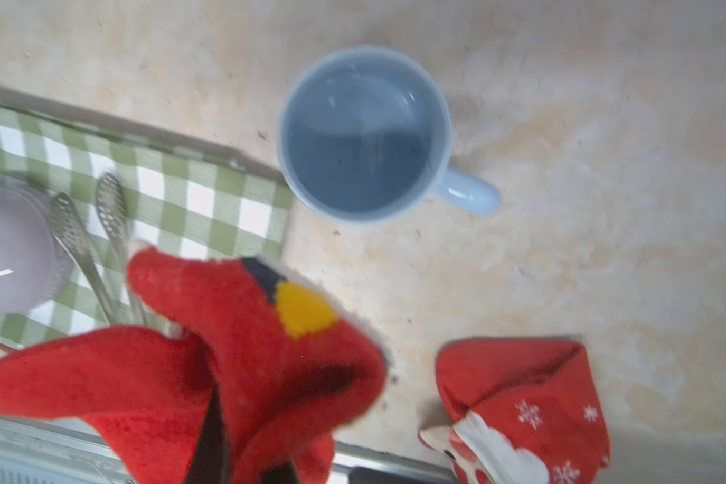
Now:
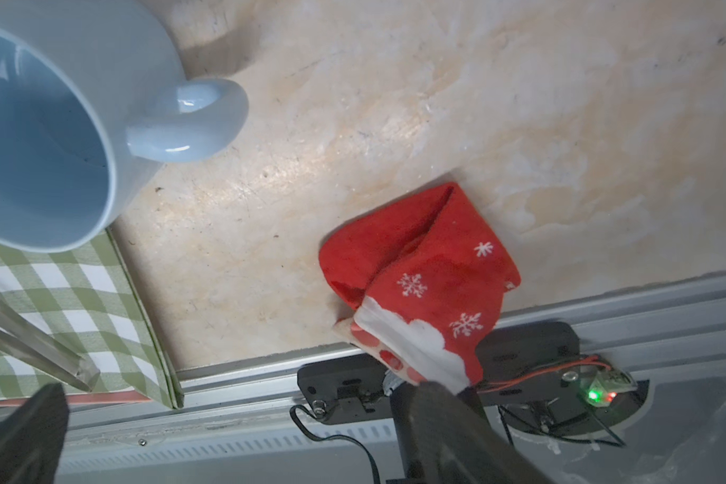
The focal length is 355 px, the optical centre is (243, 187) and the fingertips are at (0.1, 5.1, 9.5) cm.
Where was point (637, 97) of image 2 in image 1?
out of view
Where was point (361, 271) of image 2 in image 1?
[475, 385]
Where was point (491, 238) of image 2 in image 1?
[598, 408]
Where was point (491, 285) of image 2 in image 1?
[592, 449]
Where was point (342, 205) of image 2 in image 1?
[478, 321]
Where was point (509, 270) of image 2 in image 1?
[605, 445]
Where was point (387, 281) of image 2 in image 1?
[504, 402]
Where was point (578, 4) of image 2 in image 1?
[705, 258]
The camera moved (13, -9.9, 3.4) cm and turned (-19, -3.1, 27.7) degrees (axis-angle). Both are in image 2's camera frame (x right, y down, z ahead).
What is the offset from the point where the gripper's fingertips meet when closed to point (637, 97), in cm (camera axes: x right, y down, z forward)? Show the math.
In image 1: out of view, so can't triangulate
Depth by eye ≈ 17.1 cm
Right of the camera ≈ 19.0 cm
Down from the camera ≈ -4.1 cm
Offset = (right, down, depth) - fingertips = (19.0, -4.1, 17.1) - (0.1, 5.1, 9.5) = (18.9, -9.2, 7.6) cm
If I closed now, would that point be between the fingertips? no
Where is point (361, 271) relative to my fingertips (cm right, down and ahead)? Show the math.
In image 1: (475, 385)
Lens distortion: small
Corrected for the turn = (475, 385) rotated by (19, 3.1, -27.7) degrees = (523, 134)
Shift in x = 523 - 361 = 162 px
Pixels from centre = 523 - 243 = 280 px
Depth = (focal length × move right - pixels from centre × move ahead) / shift = (355 × 13 - 280 × 3.4) / 162 = (4615 - 952) / 162 = 3663 / 162 = 22.6 cm
Right of the camera ≈ 7.5 cm
Down from the camera ≈ 5.0 cm
Offset = (right, down, depth) - fingertips = (7.5, 5.0, 22.6) - (0.1, 5.1, 9.5) = (7.4, -0.1, 13.1) cm
If I closed now, would that point be between the fingertips? no
